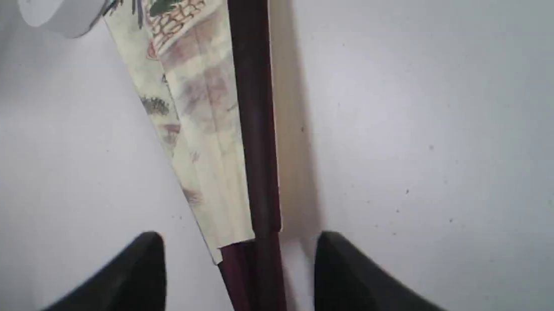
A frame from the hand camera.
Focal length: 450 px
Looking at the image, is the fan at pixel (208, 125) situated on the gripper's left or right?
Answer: left
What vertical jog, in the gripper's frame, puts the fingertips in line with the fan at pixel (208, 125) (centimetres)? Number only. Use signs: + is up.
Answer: +1.0
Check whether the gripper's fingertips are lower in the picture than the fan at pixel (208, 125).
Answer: yes
